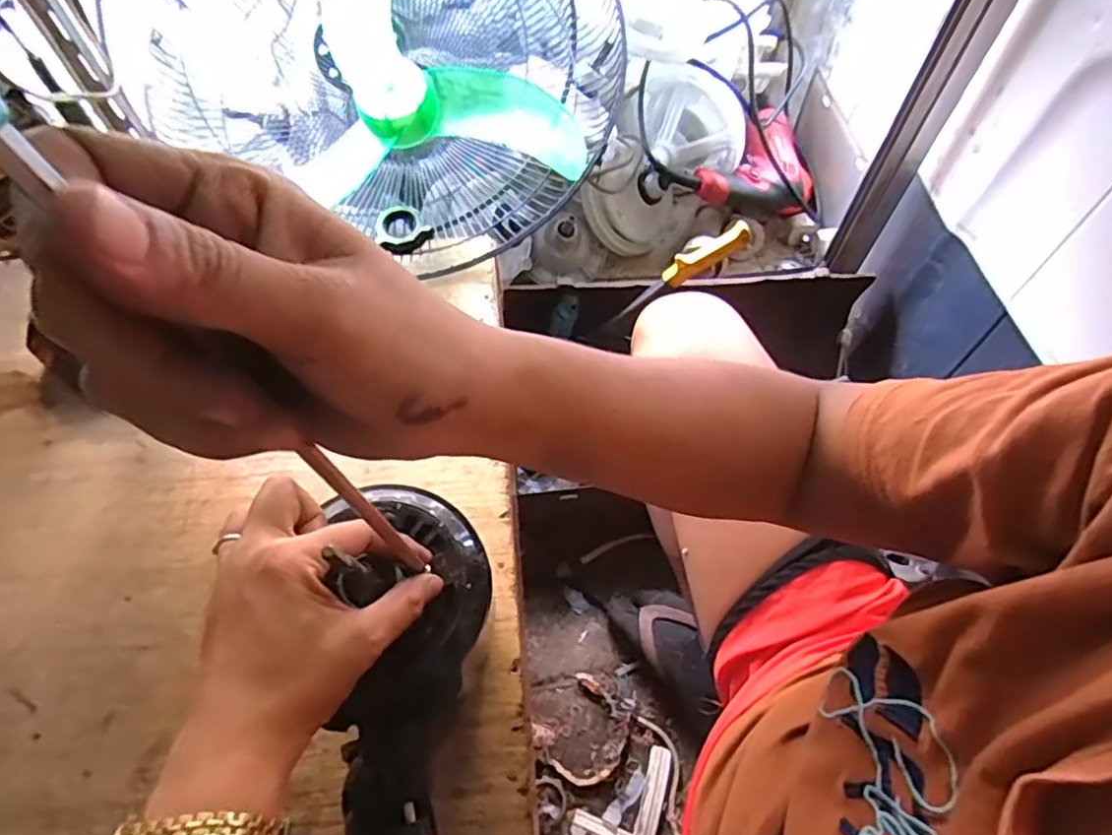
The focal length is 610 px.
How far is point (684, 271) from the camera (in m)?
0.69
